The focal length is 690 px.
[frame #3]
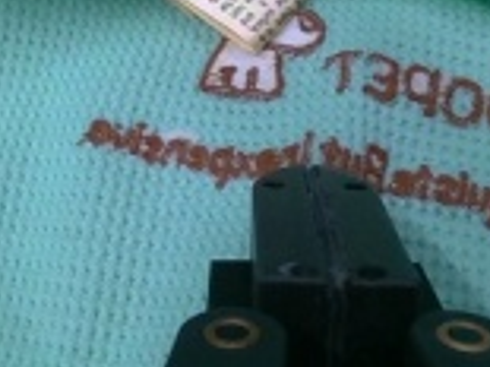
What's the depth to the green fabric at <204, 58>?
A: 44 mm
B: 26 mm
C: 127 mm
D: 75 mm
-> C
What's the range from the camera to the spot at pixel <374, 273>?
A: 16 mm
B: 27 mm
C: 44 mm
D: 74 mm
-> D
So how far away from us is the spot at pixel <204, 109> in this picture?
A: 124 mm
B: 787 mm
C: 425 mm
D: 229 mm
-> A
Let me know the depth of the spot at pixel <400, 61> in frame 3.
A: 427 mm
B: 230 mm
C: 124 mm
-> C
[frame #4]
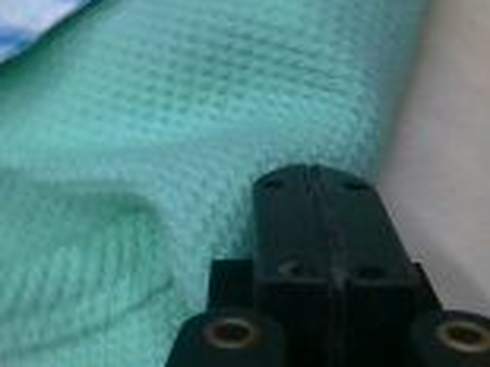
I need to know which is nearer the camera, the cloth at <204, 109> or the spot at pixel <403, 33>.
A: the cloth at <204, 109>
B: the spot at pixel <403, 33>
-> A
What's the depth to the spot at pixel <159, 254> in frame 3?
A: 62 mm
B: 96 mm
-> B
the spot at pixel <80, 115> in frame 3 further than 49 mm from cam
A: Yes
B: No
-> A
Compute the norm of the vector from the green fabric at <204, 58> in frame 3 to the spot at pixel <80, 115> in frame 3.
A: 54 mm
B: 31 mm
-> B
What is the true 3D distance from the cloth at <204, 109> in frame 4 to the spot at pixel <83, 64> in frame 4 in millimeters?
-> 19 mm.
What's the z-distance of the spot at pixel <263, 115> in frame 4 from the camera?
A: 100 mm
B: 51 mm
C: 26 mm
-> A
